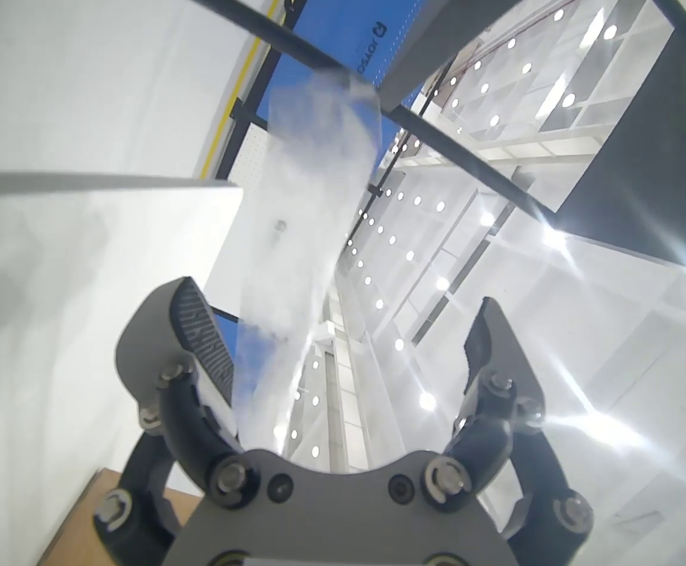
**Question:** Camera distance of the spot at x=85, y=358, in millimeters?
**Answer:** I'd estimate 155 millimeters.

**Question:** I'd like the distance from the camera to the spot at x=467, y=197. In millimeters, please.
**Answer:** About 5719 millimeters from the camera.

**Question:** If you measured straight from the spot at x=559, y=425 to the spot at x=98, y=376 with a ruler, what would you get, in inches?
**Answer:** About 198.1 inches, straight-line.

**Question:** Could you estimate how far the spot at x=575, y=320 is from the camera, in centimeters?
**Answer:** The camera is 388.4 centimeters from the spot at x=575, y=320.

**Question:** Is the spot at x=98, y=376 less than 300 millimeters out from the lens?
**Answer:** Yes.

